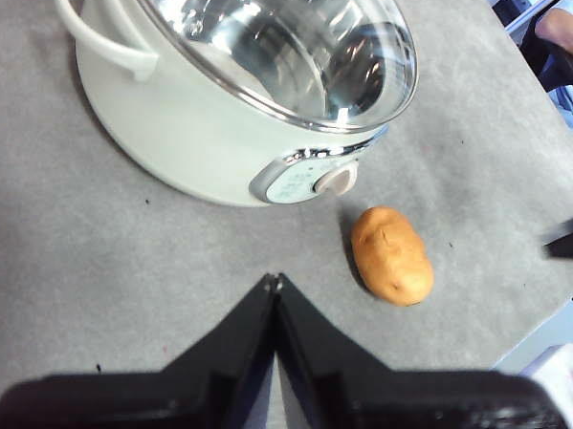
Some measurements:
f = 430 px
For this frame, decide whether the end effector is aligned with the sage-green pot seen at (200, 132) to within 2 centimetres.
Answer: no
depth from camera for the sage-green pot
(Unit: centimetres) Answer in a sentence.
Answer: I'd estimate 27.3 centimetres.
Is the golden-brown potato rightward of where the gripper currently is?
Answer: yes
